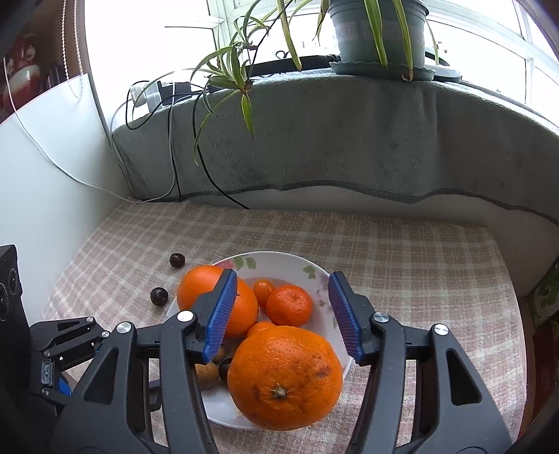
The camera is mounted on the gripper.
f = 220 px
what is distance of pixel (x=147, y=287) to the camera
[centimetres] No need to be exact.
26 cm
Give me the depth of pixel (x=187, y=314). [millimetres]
76 mm
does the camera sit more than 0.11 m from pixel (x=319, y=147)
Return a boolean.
true
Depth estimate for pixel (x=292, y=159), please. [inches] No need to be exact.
12 in
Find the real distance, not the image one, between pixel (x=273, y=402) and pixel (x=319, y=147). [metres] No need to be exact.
0.27 m
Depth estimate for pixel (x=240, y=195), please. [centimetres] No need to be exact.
37 cm
